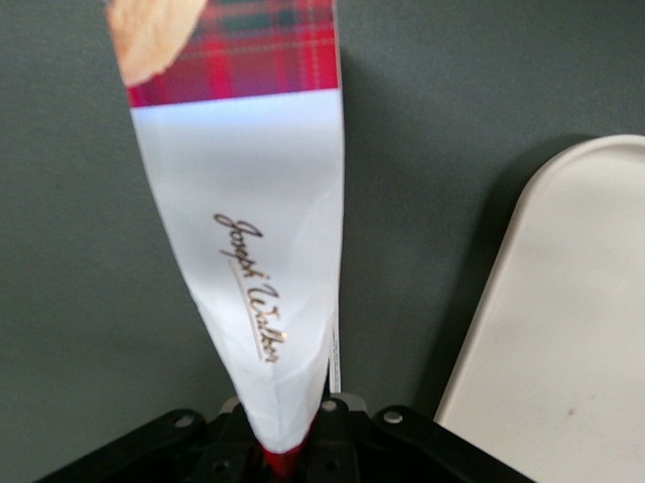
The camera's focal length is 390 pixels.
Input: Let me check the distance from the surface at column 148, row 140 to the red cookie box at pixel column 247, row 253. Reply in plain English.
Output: A string stretched from the surface at column 148, row 140 to the red cookie box at pixel column 247, row 253 would measure 2.8 centimeters.
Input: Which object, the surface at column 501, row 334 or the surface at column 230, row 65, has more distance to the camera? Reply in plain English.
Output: Given the surface at column 501, row 334 and the surface at column 230, row 65, the farther one from the lens is the surface at column 501, row 334.
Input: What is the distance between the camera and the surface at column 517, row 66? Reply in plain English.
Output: From the lens, the surface at column 517, row 66 is about 15.3 centimeters away.
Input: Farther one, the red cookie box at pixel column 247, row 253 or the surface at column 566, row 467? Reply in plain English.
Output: Depth comparison of the red cookie box at pixel column 247, row 253 and the surface at column 566, row 467: the farther is the surface at column 566, row 467.
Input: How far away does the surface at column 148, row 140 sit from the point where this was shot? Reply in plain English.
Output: The picture puts the surface at column 148, row 140 at a depth of 7.2 centimeters.
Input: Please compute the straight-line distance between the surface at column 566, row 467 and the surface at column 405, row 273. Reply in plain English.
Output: In the real scene, the surface at column 566, row 467 and the surface at column 405, row 273 are separated by 14.2 centimeters, point to point.
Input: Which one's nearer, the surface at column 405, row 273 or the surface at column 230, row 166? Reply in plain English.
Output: Of the surface at column 405, row 273 and the surface at column 230, row 166, the lower depth value goes to the surface at column 230, row 166.
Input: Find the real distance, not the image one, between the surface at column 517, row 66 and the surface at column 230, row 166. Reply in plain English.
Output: The distance separating the surface at column 517, row 66 and the surface at column 230, row 166 is roughly 13.4 centimeters.
